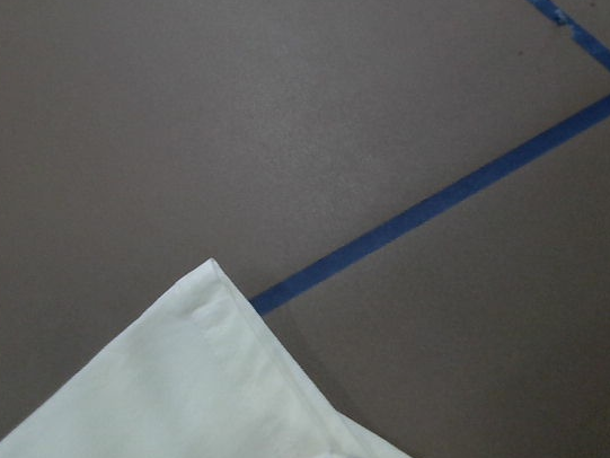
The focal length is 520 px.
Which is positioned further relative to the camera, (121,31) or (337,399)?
(121,31)

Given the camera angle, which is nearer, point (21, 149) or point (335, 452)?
point (335, 452)

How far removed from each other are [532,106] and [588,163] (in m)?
0.041

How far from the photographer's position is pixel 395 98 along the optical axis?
0.287 meters

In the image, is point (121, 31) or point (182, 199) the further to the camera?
point (121, 31)

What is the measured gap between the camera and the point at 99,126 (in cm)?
30.1

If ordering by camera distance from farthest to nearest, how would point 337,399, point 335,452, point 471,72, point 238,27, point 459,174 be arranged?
1. point 238,27
2. point 471,72
3. point 459,174
4. point 337,399
5. point 335,452

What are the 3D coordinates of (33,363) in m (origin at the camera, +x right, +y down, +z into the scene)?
(-0.127, 0.063, 0.242)

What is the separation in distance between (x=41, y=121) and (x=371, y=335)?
0.231 meters

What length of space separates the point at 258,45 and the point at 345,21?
0.055 metres

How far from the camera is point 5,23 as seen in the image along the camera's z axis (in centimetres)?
35.0

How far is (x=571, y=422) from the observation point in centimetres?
21.1

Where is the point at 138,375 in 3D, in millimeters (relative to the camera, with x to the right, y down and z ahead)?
(-74, 65, 231)

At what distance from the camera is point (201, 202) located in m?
0.271

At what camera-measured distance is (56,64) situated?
0.326 meters

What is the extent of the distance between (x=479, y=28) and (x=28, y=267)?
281 millimetres

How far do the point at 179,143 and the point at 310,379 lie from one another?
148mm

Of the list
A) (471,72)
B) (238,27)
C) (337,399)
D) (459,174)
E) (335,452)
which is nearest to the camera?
(335,452)

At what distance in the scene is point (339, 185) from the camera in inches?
10.50

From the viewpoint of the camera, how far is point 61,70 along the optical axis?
0.324 metres

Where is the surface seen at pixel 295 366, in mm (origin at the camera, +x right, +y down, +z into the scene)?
(-4, 59, 227)

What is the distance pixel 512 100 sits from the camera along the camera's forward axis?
27.8cm

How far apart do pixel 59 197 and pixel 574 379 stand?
0.869ft
